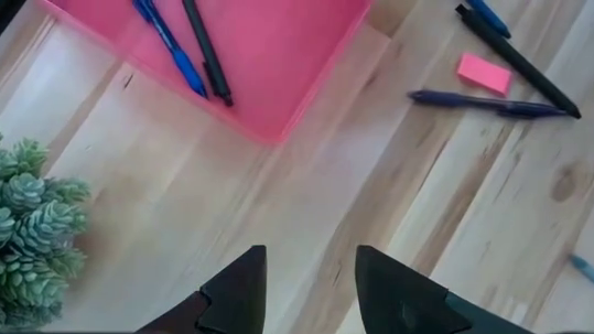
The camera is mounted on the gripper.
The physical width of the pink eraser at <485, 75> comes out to 2.4 cm.
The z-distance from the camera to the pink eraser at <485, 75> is 30.9 cm.
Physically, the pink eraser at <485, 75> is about 4.9 cm in length.
